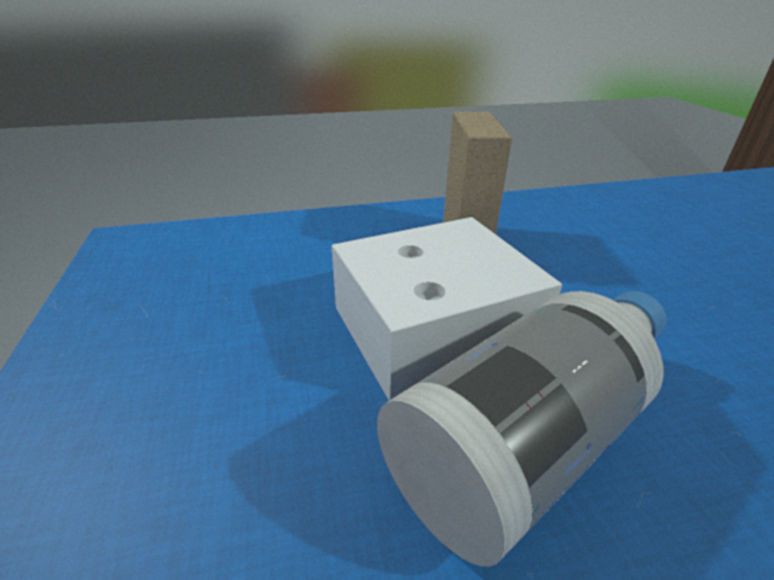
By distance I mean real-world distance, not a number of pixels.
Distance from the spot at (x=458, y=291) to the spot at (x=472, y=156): 4.6 inches
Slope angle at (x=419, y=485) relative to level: 90°
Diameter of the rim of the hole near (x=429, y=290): 0.7 inches
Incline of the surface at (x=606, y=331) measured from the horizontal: 18°
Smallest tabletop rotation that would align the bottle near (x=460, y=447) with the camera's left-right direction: 39°
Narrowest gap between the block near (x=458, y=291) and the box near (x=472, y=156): 0.6 inches
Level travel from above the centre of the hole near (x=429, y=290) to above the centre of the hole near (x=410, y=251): 1.7 inches
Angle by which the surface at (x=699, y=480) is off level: 0°
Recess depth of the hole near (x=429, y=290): 0.3 inches
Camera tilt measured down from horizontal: 35°
